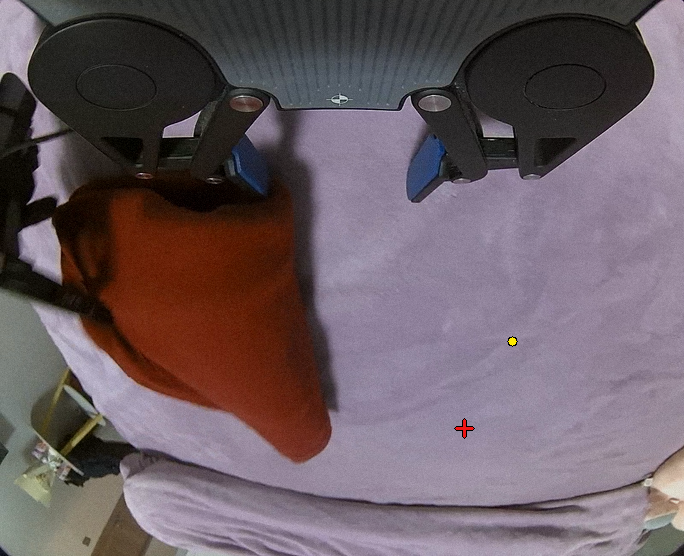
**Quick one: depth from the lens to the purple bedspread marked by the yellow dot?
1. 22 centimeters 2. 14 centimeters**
1.

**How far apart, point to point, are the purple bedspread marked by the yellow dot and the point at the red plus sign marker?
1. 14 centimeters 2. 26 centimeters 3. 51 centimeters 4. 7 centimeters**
1.

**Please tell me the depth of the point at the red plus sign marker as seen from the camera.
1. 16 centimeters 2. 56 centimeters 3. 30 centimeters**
3.

